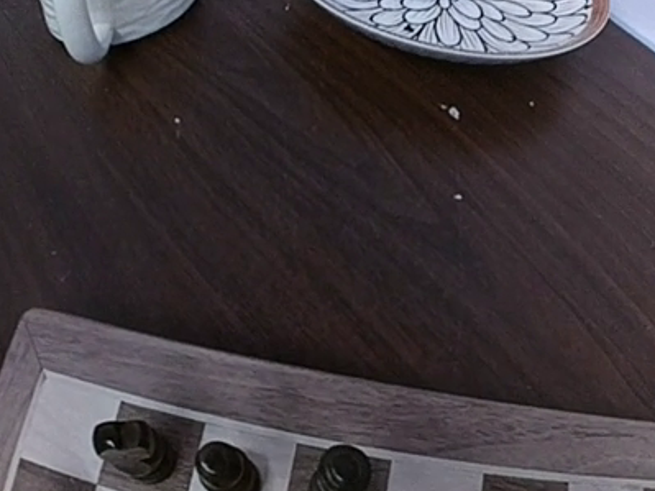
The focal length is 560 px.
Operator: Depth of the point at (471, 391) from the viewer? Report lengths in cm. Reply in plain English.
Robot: The point at (471, 391) appears at a camera distance of 20.4 cm.
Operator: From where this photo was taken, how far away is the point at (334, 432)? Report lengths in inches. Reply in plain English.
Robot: From where the picture was taken, the point at (334, 432) is about 6.8 in away.
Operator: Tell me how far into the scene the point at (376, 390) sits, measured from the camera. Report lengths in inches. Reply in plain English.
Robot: The depth of the point at (376, 390) is 7.1 in.
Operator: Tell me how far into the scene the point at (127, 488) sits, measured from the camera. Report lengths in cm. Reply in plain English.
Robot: Looking through the camera, the point at (127, 488) is about 15.9 cm away.
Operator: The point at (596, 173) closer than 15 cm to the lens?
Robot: No.
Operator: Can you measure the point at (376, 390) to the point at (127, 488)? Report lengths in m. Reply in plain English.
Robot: The estimated distance from the point at (127, 488) to the point at (376, 390) is 0.089 m.
